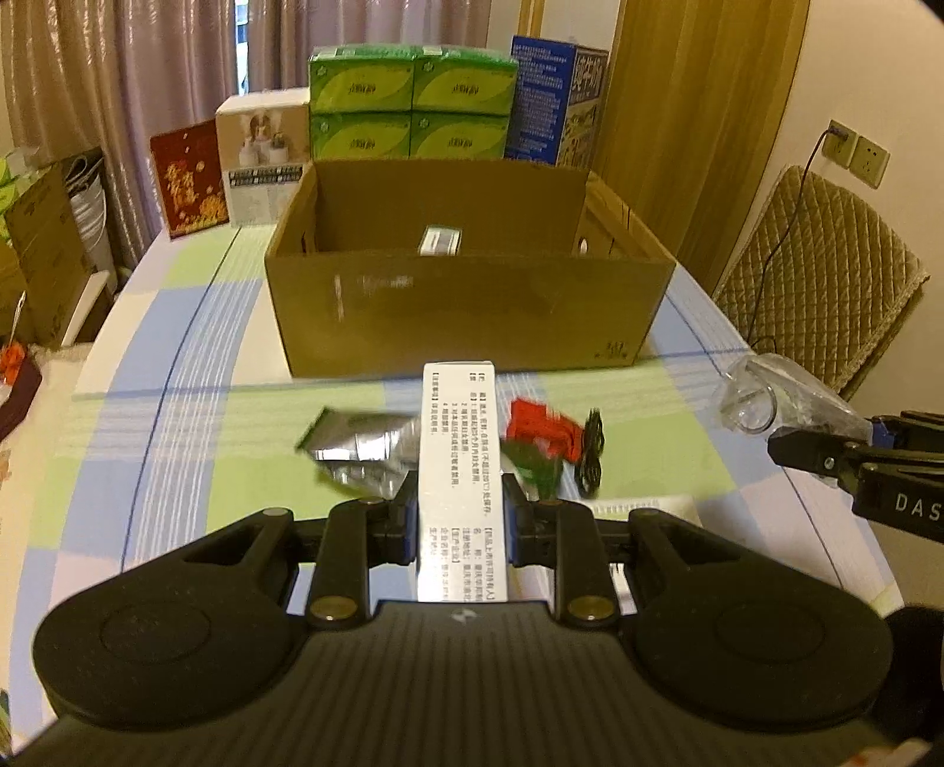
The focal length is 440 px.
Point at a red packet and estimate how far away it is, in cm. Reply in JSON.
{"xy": [184, 156], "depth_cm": 45.9}
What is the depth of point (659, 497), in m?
0.304
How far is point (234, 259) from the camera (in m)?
0.513
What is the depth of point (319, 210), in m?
0.477
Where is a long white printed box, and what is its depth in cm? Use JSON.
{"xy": [464, 563], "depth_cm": 11.8}
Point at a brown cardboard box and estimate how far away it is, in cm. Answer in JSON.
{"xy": [555, 278], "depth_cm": 33.9}
